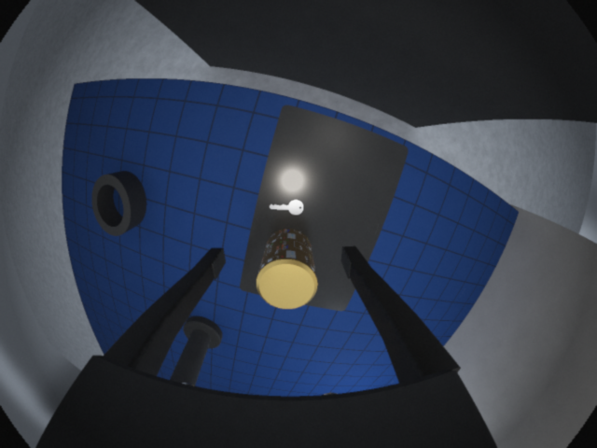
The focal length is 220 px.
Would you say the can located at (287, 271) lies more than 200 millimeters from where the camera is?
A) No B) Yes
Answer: B
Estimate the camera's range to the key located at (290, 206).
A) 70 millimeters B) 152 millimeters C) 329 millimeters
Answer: C
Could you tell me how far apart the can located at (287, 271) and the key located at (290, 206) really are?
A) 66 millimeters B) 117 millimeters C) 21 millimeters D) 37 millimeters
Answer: B
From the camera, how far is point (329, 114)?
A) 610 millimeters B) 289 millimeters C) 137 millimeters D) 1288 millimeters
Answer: B
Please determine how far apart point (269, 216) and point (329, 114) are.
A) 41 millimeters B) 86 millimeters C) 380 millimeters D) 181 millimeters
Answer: D
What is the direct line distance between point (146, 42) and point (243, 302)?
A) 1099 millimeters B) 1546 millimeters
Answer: B
